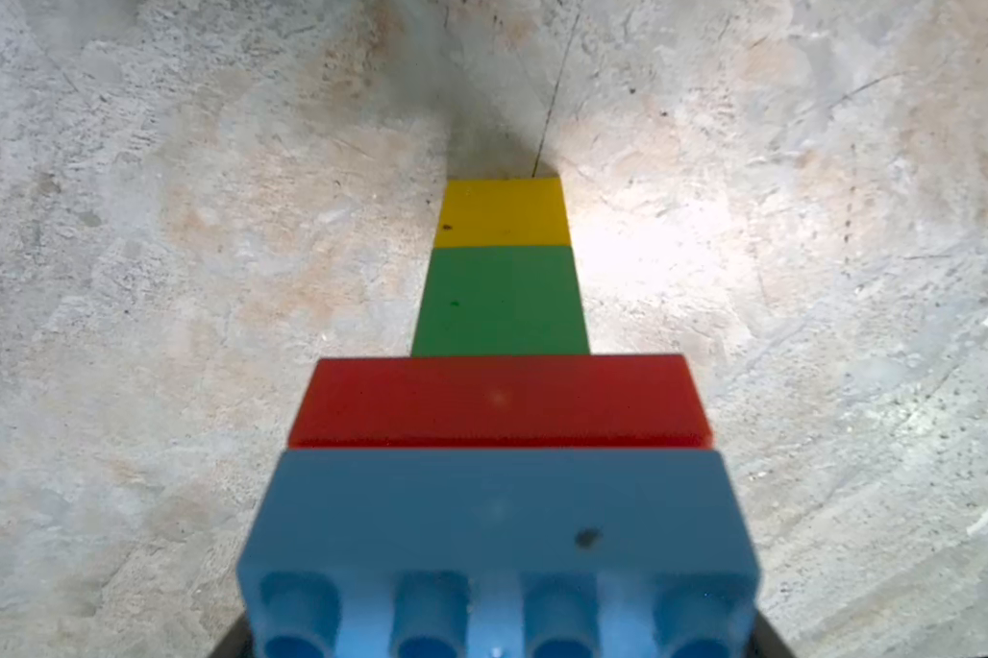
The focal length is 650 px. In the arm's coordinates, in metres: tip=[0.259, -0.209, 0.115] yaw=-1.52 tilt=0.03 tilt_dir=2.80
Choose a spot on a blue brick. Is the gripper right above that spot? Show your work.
Blue brick: pixel (483, 587)
Where the gripper would land: (501, 632)
Error right in the image ~ -0.002 m
Error up in the image ~ 0.022 m
Image right, in the arm's axes = (cos(yaw), sin(yaw)) = (cos(-1.52), sin(-1.52)) = (0.051, -0.999)
Image up, in the arm's axes = (-sin(yaw), cos(yaw)) = (0.999, 0.051)
Move = error right * image right + error up * image up = -0.002 * (0.051, -0.999) + 0.022 * (0.999, 0.051) = (0.022, 0.003) m
Target = tip + move = (0.259, -0.209) + (0.022, 0.003) = (0.281, -0.206) m
Length of the move = sqrt(0.022**2 + 0.003**2) = 0.022 m
Lined up (within 0.02 m)? 0.022 >= 0.02, so no
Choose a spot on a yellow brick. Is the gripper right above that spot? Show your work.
Yellow brick: pixel (489, 211)
Where the gripper would land: (501, 632)
Error right in the image ~ -0.004 m
Error up in the image ~ 0.024 m
Image right, in the arm's axes = (cos(yaw), sin(yaw)) = (cos(-1.52), sin(-1.52)) = (0.051, -0.999)
Image up, in the arm's axes = (-sin(yaw), cos(yaw)) = (0.999, 0.051)
Move = error right * image right + error up * image up = -0.004 * (0.051, -0.999) + 0.024 * (0.999, 0.051) = (0.024, 0.005) m
Target = tip + move = (0.259, -0.209) + (0.024, 0.005) = (0.283, -0.204) m
Length of the move = sqrt(0.024**2 + 0.005**2) = 0.025 m
Lined up (within 0.02 m)? 0.025 >= 0.02, so no
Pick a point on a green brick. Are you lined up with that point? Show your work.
Green brick: pixel (503, 299)
Where the gripper would land: (501, 632)
Error right in the image ~ 0.000 m
Error up in the image ~ 0.022 m
Image right, in the arm's axes = (cos(yaw), sin(yaw)) = (cos(-1.52), sin(-1.52)) = (0.051, -0.999)
Image up, in the arm's axes = (-sin(yaw), cos(yaw)) = (0.999, 0.051)
Move = error right * image right + error up * image up = 0.000 * (0.051, -0.999) + 0.022 * (0.999, 0.051) = (0.022, 0.001) m
Target = tip + move = (0.259, -0.209) + (0.022, 0.001) = (0.281, -0.208) m
Length of the move = sqrt(0.022**2 + 0.001**2) = 0.022 m
Lined up (within 0.02 m)? 0.022 >= 0.02, so no
